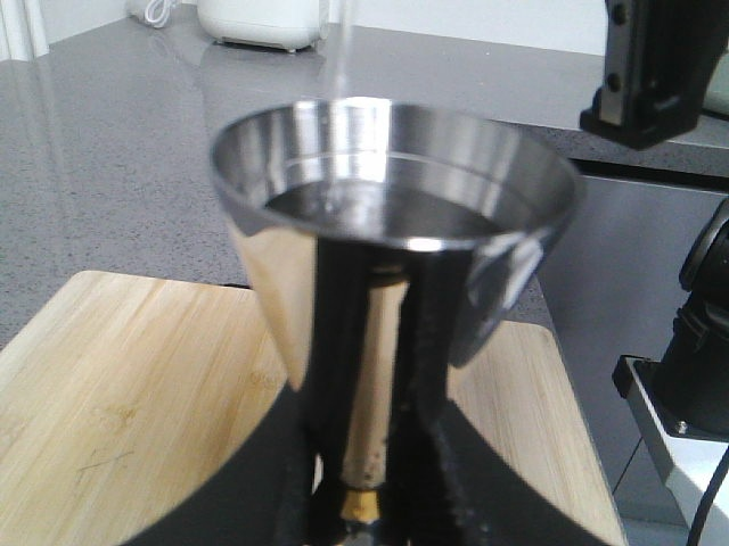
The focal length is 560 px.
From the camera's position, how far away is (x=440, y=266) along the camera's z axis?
2.54 inches

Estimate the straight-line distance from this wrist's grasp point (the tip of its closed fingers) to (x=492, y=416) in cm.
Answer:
16.6

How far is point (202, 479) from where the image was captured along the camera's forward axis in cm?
22.1

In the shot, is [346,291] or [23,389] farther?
[23,389]

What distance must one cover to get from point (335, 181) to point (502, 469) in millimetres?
67

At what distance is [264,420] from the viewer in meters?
0.084

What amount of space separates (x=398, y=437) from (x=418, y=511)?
1.1cm

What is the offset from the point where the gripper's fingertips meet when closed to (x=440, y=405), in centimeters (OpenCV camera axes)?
(1.1, -1.0, -3.4)

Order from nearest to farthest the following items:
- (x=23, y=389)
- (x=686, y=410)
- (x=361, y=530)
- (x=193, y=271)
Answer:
(x=361, y=530), (x=23, y=389), (x=193, y=271), (x=686, y=410)

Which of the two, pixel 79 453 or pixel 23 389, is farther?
pixel 23 389

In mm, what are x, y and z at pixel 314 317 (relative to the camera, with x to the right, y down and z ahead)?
(-6, 9, 72)

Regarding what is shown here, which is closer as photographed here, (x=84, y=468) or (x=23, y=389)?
(x=84, y=468)

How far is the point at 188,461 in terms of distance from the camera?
0.227 metres

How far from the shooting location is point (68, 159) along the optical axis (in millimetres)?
499

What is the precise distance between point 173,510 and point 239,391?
0.678ft

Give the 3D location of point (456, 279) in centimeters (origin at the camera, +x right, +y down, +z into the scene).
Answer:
(1.1, 0.3, 6.6)

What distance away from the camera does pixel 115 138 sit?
55.4 cm

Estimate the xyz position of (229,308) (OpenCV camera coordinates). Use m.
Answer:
(-0.076, 0.033, 0.314)

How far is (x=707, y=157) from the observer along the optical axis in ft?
2.511

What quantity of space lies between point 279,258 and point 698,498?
16.89 inches

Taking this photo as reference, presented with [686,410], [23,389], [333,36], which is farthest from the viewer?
[333,36]

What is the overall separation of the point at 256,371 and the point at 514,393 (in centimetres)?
12.8

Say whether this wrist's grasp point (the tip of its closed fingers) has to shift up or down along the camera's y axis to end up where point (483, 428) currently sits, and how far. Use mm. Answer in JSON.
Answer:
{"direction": "down", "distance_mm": 49}

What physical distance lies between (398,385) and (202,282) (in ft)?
1.014

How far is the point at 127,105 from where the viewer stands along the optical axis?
638 mm

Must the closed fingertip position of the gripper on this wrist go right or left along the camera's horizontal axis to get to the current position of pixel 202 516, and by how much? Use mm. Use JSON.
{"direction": "left", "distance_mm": 17}

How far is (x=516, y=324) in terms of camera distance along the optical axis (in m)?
0.328
